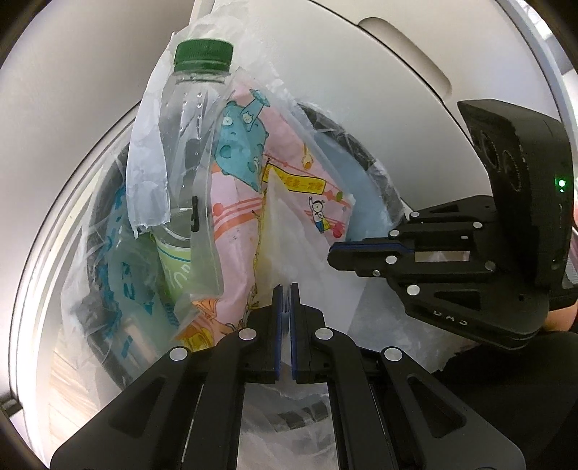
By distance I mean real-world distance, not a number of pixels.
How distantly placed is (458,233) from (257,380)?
12.2cm

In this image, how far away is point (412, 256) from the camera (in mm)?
102

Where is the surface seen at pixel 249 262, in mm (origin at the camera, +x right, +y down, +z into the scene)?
(-16, 11, 94)

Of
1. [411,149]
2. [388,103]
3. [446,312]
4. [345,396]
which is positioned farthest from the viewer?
[411,149]

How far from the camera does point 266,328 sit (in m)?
0.079

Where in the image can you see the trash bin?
[364, 152]

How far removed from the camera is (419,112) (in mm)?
141

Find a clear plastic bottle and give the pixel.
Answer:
(188, 145)

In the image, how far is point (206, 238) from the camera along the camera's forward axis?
91 millimetres

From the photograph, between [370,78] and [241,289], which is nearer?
[241,289]

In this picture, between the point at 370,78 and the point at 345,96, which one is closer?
the point at 370,78

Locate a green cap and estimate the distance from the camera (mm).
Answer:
[203,54], 71 mm

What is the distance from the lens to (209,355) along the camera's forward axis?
6.8 centimetres

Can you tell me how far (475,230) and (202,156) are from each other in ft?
0.475

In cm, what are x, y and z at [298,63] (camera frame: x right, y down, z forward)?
(1.1, -14.8, 14.8)

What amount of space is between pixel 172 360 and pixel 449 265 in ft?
0.393

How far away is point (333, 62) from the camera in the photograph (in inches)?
5.39

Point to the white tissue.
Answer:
(289, 231)

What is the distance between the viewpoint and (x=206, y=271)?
94 millimetres

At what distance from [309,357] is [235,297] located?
0.133 ft

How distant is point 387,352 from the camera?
0.199 feet
